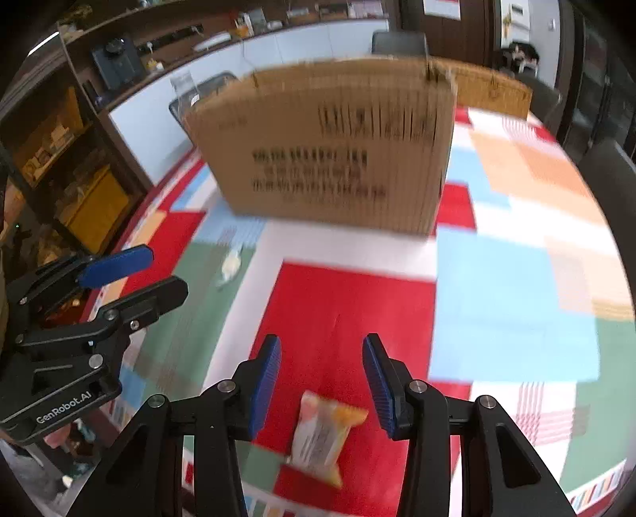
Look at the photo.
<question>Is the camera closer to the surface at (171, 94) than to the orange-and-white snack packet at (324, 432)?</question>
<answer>no</answer>
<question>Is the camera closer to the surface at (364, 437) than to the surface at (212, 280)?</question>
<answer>yes</answer>
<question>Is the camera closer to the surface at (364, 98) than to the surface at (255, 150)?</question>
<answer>yes</answer>
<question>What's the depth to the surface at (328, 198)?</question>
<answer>about 8.6 inches</answer>
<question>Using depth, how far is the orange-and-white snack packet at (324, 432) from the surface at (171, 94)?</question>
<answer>about 50.7 inches</answer>
